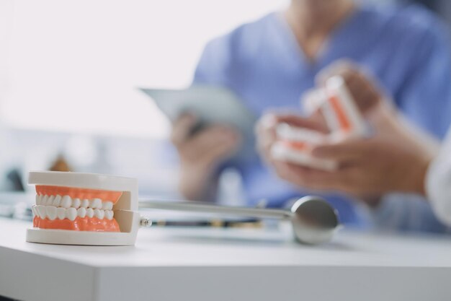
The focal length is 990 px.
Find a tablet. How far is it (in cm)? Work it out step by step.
Position in the image: (209, 110)
Endpoints: (140, 88), (252, 128)
Size in pixels = √((252 − 140)² + (128 − 88)²) = 119 px
Real size ≈ 17.0 cm
Depth = focal length × real size ÷ size in pixels = 990 × 17.0 ÷ 119 = 141.4 cm
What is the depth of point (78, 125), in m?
1.39
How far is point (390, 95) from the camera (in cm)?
134.9
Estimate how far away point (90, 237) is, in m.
0.81
